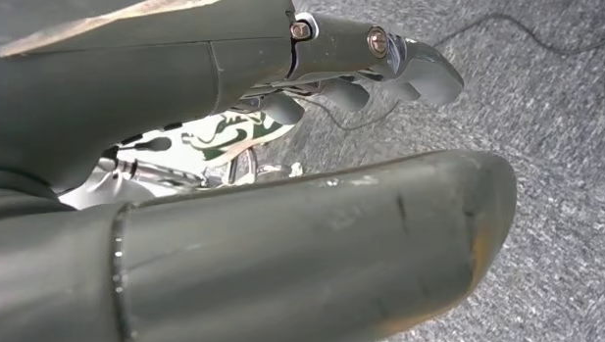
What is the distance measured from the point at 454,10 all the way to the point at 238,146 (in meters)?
0.639

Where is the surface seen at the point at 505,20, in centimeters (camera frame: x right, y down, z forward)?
(39.2, -29.2, 79.0)

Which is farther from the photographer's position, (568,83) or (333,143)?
(333,143)

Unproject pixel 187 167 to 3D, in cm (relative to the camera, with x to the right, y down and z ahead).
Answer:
(-30.6, -0.9, 118.5)

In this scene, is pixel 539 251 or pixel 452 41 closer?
pixel 539 251

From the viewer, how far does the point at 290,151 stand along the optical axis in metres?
1.186

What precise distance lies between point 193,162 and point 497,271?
0.829 meters

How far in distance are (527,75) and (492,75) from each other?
0.068 metres

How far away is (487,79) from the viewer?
777 mm

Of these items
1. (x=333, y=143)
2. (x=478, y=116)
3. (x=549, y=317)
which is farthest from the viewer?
(x=333, y=143)

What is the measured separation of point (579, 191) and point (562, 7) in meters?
0.344

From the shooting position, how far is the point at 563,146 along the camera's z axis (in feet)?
2.045

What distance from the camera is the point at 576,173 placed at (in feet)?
1.949

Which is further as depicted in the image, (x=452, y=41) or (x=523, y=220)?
(x=452, y=41)

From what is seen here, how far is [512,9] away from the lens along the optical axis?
2.585 feet

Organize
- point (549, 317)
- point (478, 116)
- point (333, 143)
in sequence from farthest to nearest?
point (333, 143) → point (478, 116) → point (549, 317)

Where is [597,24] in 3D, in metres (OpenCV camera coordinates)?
(0.479, -0.239, 0.647)

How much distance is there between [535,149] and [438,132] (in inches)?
7.95

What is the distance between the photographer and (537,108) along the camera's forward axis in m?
0.678

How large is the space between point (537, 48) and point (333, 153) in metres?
0.500

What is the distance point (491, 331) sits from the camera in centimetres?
61.2

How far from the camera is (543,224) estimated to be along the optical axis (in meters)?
0.605

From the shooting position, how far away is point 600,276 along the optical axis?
0.525 meters
